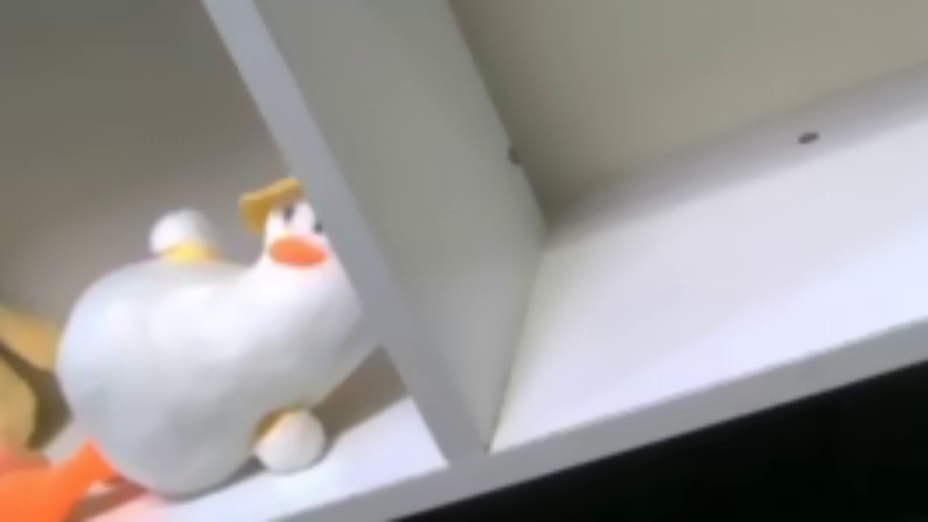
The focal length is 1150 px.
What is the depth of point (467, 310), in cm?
35.8
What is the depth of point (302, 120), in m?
0.29
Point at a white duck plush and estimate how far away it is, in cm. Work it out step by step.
Pixel: (211, 345)
Opposite edges: (123, 270), (192, 491)
Size in the image = sqrt((192 - 123)^2 + (491 - 270)^2) = 232 px
Actual size ≈ 7.5 cm
Depth = focal length * actual size / size in the image = 1150 * 7.5 / 232 = 37.2 cm
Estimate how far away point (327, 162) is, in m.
0.30
